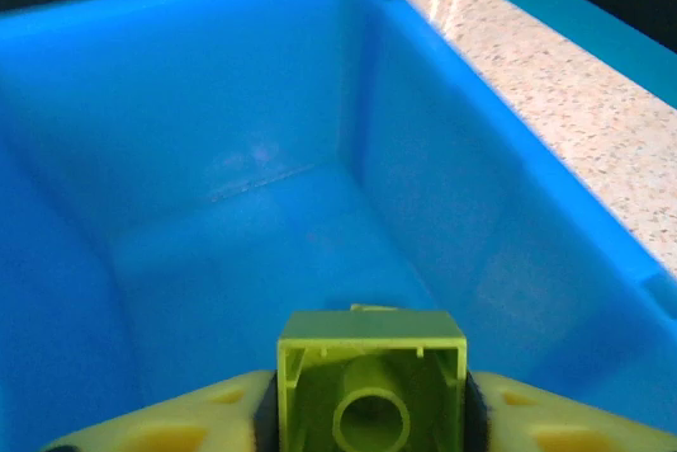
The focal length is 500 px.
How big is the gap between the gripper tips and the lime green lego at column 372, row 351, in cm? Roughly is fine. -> 1
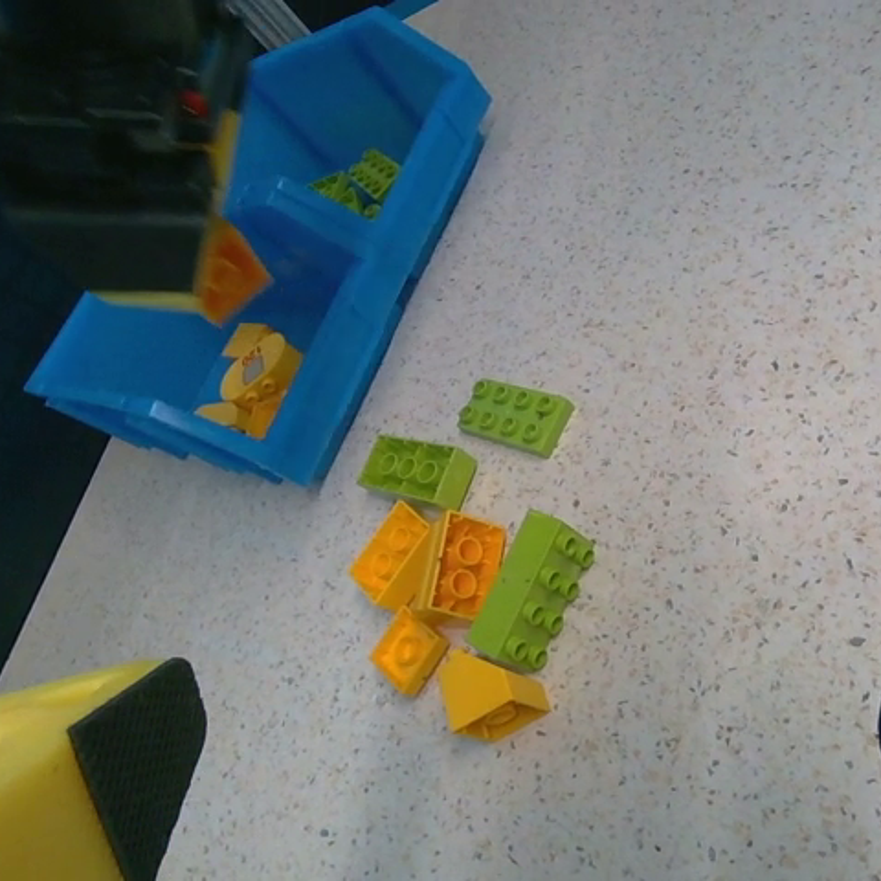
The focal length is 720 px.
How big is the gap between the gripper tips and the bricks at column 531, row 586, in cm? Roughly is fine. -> 21
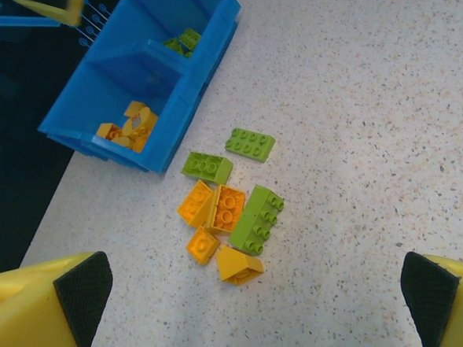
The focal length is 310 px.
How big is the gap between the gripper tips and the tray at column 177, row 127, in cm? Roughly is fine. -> 37
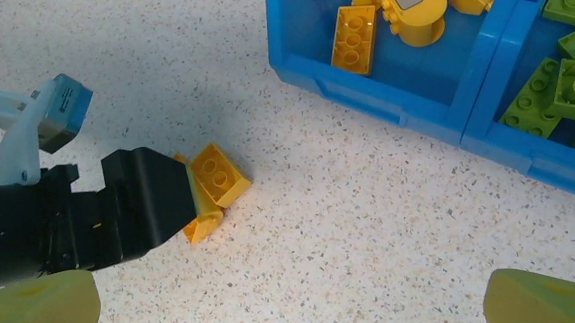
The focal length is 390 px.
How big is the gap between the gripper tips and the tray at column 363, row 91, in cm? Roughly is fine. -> 21
